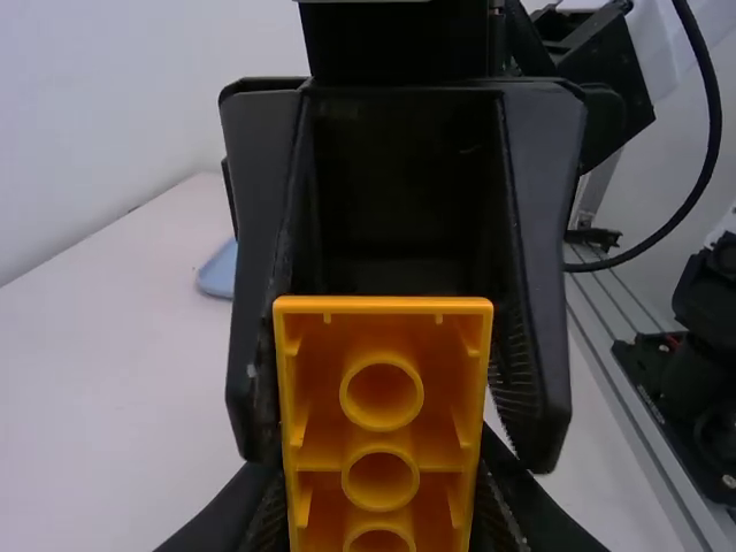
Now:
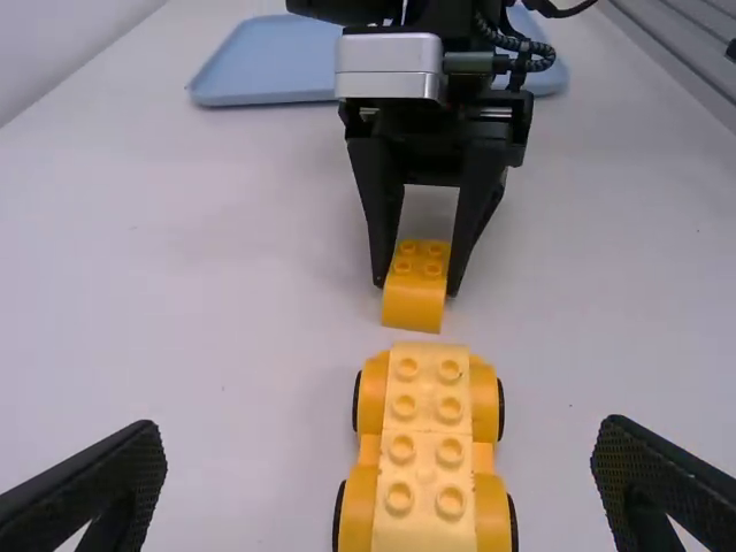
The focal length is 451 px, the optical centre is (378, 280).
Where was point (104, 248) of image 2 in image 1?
[87, 426]
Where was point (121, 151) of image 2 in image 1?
[124, 323]
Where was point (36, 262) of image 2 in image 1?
[22, 429]
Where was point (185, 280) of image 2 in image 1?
[152, 475]
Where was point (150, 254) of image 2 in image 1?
[127, 441]
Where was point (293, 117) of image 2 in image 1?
hidden
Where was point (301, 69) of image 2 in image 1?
hidden
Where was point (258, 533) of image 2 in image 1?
out of view
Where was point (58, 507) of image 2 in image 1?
on the gripper
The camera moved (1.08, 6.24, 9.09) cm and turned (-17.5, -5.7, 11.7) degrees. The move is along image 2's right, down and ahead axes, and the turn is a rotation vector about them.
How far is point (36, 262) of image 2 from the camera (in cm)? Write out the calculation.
Same point in image 1: (22, 429)
Lens distortion: small
Corrected for the turn = (22, 429) rotated by (17.5, 5.7, -11.7) degrees = (129, 337)
Parallax in x = 129 - 36 = 93 px
Pixels from centre = 129 - 378 = -249 px
Depth = (focal length · move right - pixels from centre · move ahead) / parallax = (451 · 1.08 - (-249) · 9.09) / 93 = (487.08 - (-2263.41)) / 93 = 2750.49 / 93 = 29.6 cm
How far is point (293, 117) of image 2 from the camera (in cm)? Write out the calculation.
Same point in image 1: hidden, so can't triangulate
Depth by eye ≈ 42.2 cm
